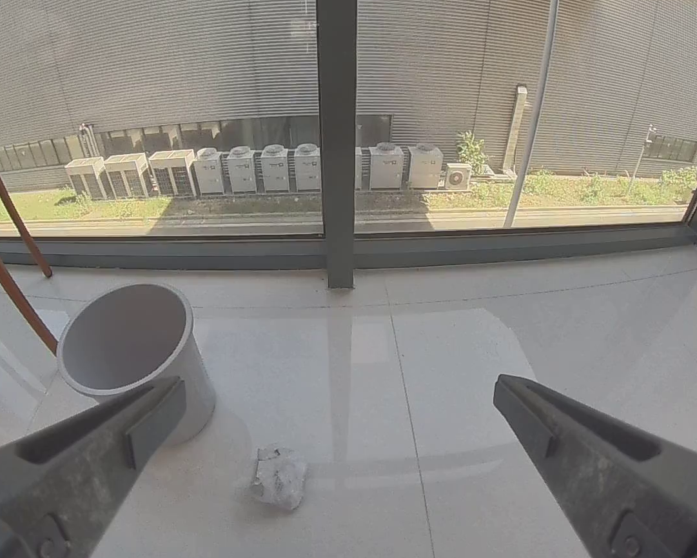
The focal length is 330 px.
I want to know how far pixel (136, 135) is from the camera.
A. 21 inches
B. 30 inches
B
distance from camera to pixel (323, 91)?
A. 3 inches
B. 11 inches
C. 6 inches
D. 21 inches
D
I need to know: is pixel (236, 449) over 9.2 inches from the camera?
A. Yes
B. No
A
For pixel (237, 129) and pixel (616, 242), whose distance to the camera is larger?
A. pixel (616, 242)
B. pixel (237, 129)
A
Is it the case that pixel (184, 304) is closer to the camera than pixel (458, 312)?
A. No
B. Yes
B
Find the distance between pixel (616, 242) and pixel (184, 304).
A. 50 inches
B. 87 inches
A
